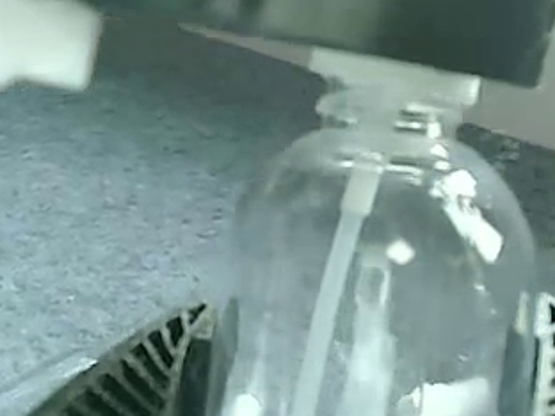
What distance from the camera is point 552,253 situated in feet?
1.31

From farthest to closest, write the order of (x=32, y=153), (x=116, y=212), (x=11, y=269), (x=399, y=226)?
1. (x=32, y=153)
2. (x=116, y=212)
3. (x=11, y=269)
4. (x=399, y=226)

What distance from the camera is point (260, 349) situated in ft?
0.38

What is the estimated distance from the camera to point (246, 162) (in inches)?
18.61

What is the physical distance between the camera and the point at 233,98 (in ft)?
1.83

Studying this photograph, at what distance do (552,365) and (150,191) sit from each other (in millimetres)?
350

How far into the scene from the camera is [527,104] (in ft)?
1.62

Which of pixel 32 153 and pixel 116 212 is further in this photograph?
pixel 32 153

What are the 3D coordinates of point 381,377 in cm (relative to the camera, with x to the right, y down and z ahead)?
(1.4, 2.3, 10.9)

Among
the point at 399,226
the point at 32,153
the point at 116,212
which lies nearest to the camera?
the point at 399,226

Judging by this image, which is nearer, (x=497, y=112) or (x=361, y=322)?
(x=361, y=322)

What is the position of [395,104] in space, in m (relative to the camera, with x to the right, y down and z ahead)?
(0.016, -0.014, 0.105)

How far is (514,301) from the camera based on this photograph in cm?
11.0

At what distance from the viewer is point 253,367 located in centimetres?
11.5

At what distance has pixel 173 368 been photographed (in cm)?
11.4

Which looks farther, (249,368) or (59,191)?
(59,191)

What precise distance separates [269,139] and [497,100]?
0.488ft

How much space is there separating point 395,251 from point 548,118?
0.42 m

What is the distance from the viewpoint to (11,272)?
14.49 inches

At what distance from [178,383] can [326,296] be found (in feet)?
0.08

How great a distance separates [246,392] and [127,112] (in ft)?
1.42

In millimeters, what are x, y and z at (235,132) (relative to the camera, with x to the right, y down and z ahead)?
(-27, -48, 510)

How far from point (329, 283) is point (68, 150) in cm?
39.3
